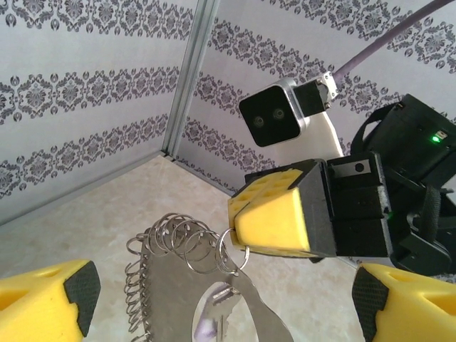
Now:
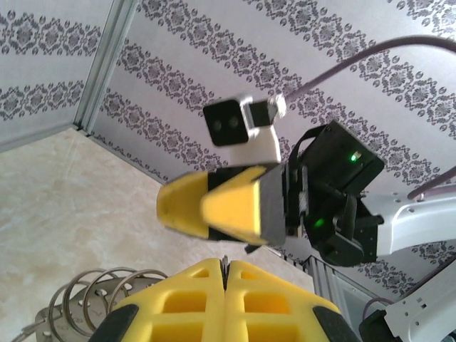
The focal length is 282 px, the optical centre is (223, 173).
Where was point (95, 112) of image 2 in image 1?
[179, 139]
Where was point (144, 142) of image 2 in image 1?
[222, 162]
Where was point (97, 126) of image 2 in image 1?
[180, 151]
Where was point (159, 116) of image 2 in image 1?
[233, 137]
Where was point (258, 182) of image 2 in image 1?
moved
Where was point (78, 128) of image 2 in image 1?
[165, 154]
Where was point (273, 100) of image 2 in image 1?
moved
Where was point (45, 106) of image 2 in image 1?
[139, 139]
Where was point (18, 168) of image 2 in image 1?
[120, 193]
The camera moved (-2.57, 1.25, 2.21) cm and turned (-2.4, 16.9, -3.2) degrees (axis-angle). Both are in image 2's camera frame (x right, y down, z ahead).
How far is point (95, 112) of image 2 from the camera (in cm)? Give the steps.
Match in image 1: (179, 139)
Lens distortion: small
With the camera's turn undone = (179, 139) rotated by (2.4, -16.9, 3.2) degrees = (89, 118)
Shift in x = 89 − 95 = -6 px, too small to triangulate
Depth by eye ≈ 74.3 cm
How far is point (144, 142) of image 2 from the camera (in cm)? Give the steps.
Match in image 1: (222, 162)
Lens distortion: small
With the camera's turn undone = (222, 162) rotated by (2.4, -16.9, 3.2) degrees = (137, 147)
Shift in x = 137 − 144 = -7 px, too small to triangulate
Depth by eye ≈ 75.8 cm
